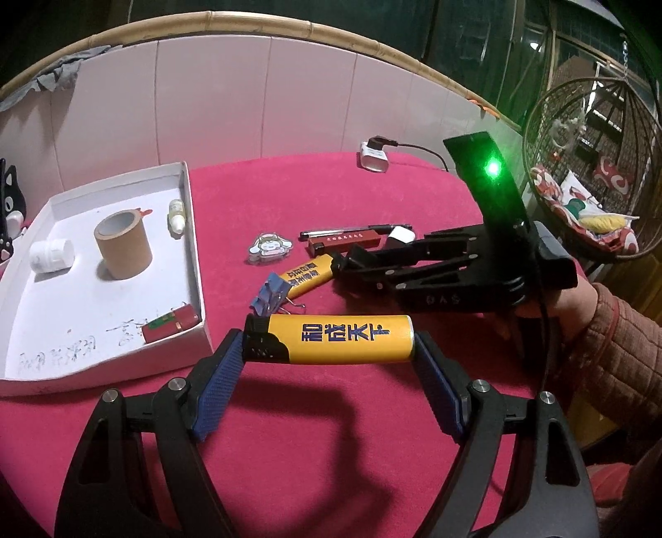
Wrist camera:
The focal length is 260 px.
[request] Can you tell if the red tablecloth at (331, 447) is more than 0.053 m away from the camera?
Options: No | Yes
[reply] Yes
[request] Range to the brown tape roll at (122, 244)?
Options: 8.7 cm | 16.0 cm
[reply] 16.0 cm
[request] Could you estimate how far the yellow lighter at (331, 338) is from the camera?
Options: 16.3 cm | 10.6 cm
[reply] 10.6 cm
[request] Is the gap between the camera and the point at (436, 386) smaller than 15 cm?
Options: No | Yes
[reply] Yes
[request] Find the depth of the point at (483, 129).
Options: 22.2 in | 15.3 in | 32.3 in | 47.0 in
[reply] 32.3 in
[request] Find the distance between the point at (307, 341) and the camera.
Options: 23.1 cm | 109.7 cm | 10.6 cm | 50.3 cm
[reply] 10.6 cm
